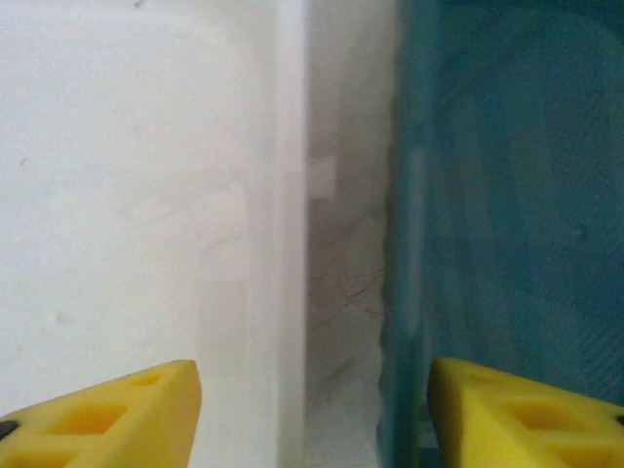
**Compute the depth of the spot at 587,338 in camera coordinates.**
13.9 centimeters

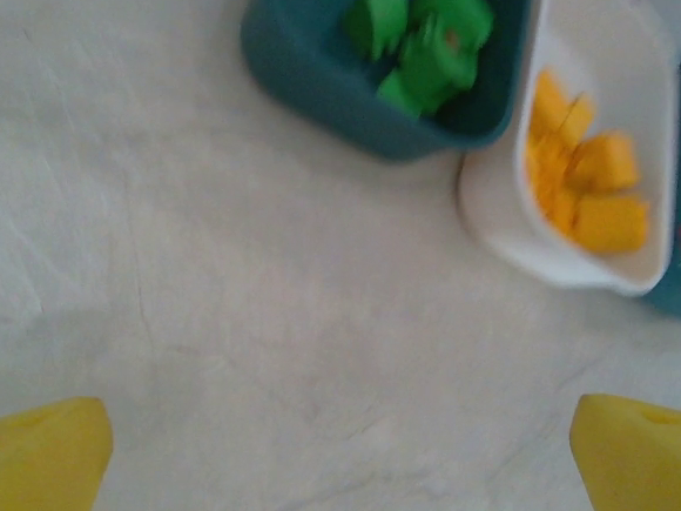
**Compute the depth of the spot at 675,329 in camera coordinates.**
44.7 centimeters

